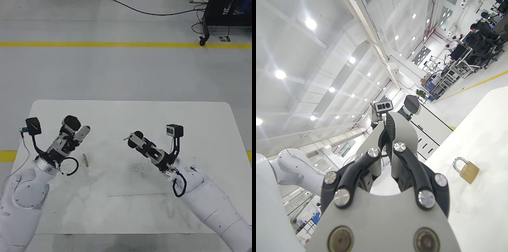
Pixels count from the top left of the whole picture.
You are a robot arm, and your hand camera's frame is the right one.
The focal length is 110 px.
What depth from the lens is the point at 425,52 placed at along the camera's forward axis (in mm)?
5879

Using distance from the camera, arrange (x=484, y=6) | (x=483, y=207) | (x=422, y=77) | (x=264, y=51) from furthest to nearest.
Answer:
(x=422, y=77) → (x=484, y=6) → (x=264, y=51) → (x=483, y=207)

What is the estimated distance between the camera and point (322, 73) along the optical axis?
10.003ft

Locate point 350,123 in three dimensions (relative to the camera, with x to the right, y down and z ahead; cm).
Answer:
(-175.5, -14.8, 642.3)

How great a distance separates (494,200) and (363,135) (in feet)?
21.250

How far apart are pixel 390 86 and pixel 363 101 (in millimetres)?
1746

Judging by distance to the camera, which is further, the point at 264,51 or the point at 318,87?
the point at 318,87

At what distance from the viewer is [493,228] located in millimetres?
163

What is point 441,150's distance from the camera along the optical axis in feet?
1.730

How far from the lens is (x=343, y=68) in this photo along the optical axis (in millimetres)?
3734

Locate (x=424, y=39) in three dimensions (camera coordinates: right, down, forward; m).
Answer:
(2.329, -4.680, 5.800)

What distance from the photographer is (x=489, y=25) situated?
2734mm

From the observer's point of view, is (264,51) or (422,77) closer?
(264,51)

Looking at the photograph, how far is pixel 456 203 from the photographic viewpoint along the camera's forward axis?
0.874 feet

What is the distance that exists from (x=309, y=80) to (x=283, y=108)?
111.8cm

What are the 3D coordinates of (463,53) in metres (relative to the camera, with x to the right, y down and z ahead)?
(2.916, -2.551, 3.757)

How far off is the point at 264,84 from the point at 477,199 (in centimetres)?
360.6

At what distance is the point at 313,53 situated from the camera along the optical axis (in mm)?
2592

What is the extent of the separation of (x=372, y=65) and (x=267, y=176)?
17.262 ft

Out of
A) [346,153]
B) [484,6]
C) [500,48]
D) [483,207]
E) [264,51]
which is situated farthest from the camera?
[346,153]

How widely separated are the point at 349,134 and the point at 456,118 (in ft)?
17.251

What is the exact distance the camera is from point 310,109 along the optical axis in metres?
3.638
